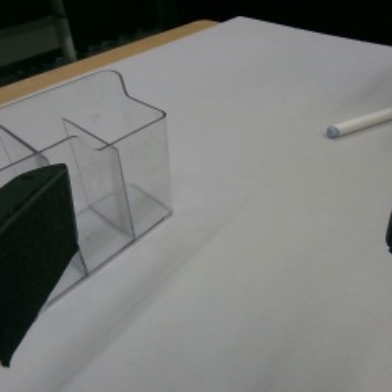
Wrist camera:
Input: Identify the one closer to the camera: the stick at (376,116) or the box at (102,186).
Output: box
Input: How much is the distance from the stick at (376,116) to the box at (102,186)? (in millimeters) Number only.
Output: 312
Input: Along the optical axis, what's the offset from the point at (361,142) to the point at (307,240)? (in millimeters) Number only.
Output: -98
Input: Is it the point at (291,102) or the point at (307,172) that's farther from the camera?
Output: point at (291,102)
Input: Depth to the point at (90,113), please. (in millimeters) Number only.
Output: 255
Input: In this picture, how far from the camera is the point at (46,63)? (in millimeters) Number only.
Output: 2027
